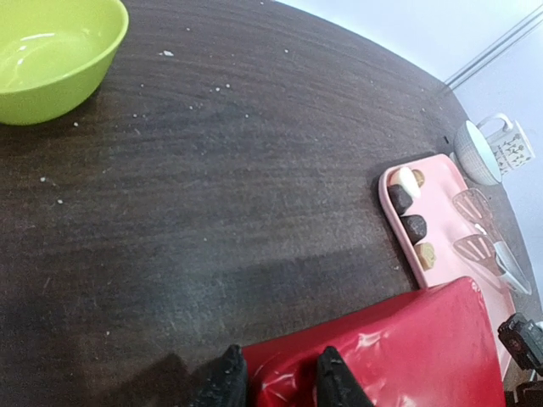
- the pink tray seen at (x=447, y=226) left/right from fingers: right by 20.0cm
- depth of the pink tray seen at (x=447, y=226): 30.4cm
- fingertip closer (the chocolate seen at (x=400, y=199) or the green bowl seen at (x=59, y=44)): the chocolate
